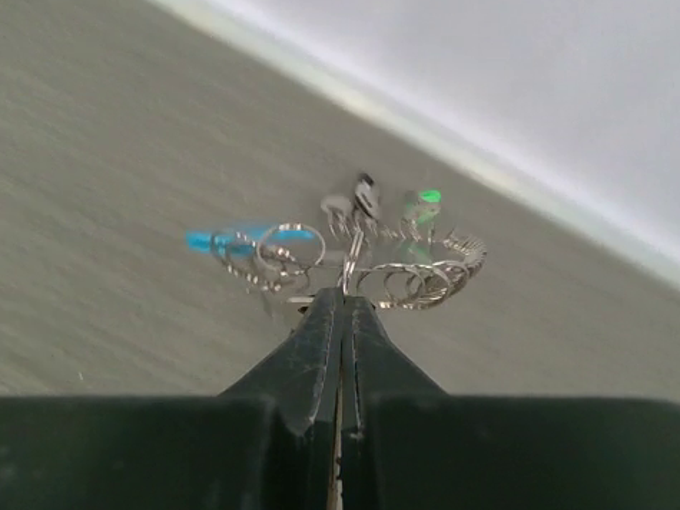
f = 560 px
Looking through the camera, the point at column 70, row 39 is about 0.399 m away.
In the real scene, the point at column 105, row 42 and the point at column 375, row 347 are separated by 0.390 m, point to point.
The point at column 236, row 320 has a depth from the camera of 0.361 m.
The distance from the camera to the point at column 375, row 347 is 0.103 m.
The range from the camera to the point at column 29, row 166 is 0.359 m.
